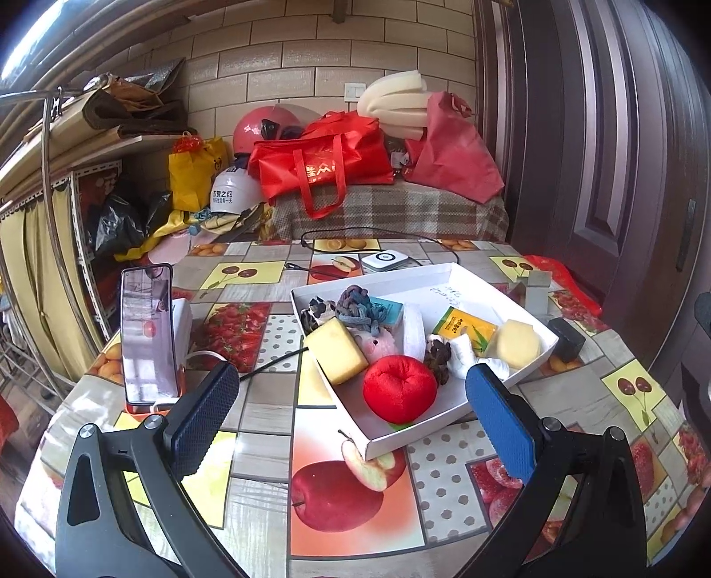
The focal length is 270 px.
Determine the additional camera distance of the white charger puck at (x=385, y=260) over the red plush apple at (x=399, y=390). Use cm. Just the number.
Answer: 32.5
At what distance from the camera does the yellow packet at (x=465, y=327) appear? Use cm. Just the number.
Answer: 31.3
Between the pale sponge at (x=518, y=343) and the yellow sponge block at (x=336, y=350), how far is it? Use cm. Just the number.
Answer: 22.3
Farther one, the white tray at (x=449, y=276) or the pink plush at (x=378, y=345)?
Answer: white tray
Compare the phone at (x=147, y=331) with the spot at pixel (x=186, y=308): which one is closer to the camera?
Answer: phone at (x=147, y=331)
Is the distance from the camera to the yellow sponge block at (x=336, y=350) smaller than the distance from the camera to the spot at pixel (x=480, y=80)?
Answer: Yes
Let me check the distance from the yellow packet at (x=465, y=327) to the phone at (x=147, y=331). Use cm. Just the number.
Answer: 36.9
